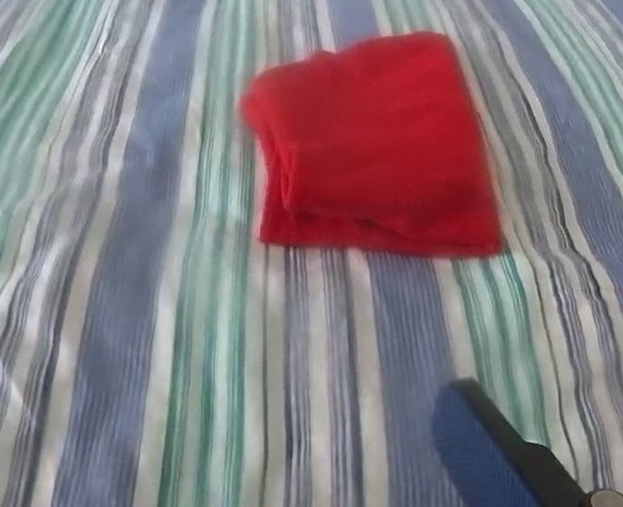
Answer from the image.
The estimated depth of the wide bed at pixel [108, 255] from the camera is 40 centimeters.
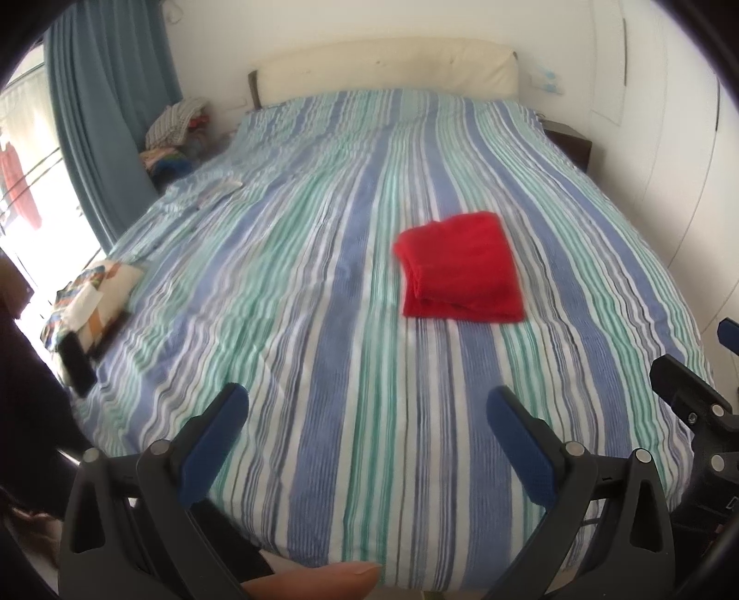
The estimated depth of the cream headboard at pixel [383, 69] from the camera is 118 centimeters.
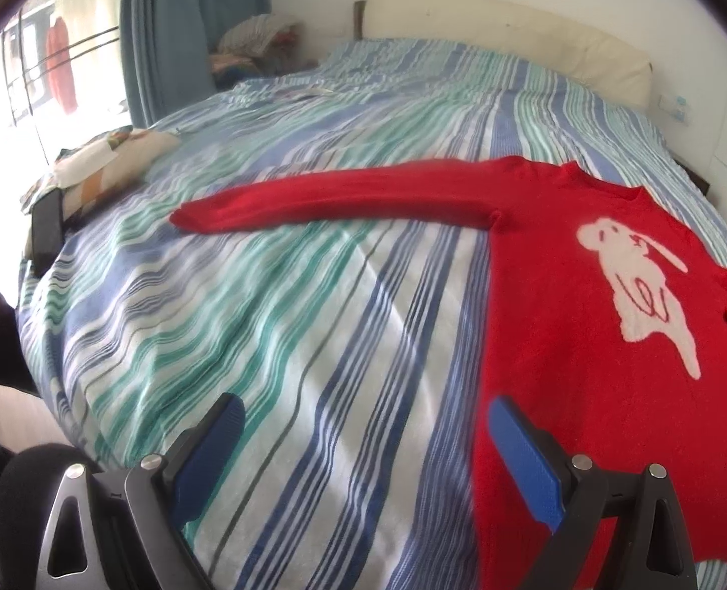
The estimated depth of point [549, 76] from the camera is 94 centimeters.
